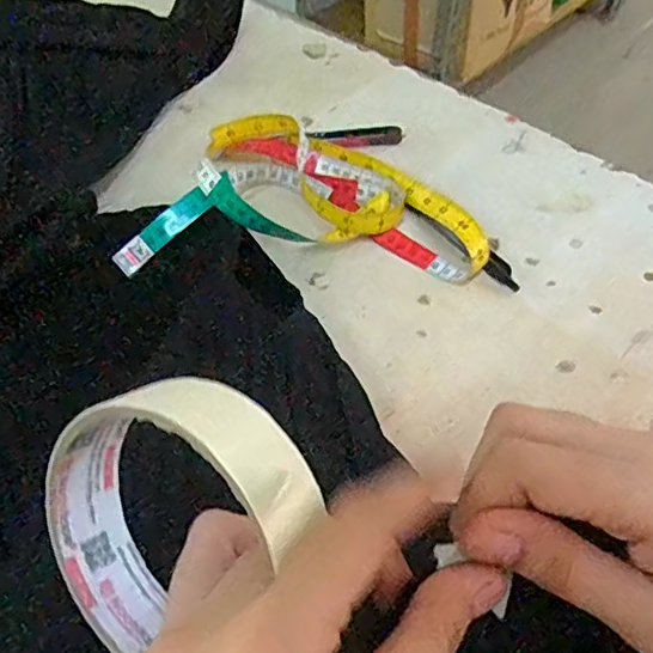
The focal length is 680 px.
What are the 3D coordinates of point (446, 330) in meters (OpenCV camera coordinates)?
(0.081, 0.003, 0.461)

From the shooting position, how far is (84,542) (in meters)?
0.208

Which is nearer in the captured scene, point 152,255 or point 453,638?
point 453,638

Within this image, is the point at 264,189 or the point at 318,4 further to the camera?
the point at 318,4

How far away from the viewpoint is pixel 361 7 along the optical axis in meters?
1.733

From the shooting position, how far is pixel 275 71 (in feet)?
2.206

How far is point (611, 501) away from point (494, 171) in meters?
0.426

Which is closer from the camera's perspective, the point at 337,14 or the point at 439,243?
the point at 439,243

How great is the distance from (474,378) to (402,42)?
145.6 cm

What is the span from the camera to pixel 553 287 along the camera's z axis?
1.585 feet

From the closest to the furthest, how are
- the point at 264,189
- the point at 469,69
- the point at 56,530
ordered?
1. the point at 56,530
2. the point at 264,189
3. the point at 469,69

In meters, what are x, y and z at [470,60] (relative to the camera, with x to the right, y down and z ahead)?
(0.340, -0.627, 1.603)

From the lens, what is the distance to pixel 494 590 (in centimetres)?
18.8

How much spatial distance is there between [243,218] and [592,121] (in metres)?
2.131

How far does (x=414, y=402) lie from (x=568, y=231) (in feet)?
0.657

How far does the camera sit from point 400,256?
50.8 cm

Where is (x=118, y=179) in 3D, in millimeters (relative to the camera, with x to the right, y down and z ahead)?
(-173, -122, 566)

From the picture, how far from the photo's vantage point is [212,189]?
19.02 inches

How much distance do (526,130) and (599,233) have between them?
0.130 meters

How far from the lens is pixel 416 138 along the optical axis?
600mm

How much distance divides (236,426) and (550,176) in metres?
0.465

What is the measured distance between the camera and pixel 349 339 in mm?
461

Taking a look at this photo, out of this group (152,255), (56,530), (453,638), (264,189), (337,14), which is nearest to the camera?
(453,638)
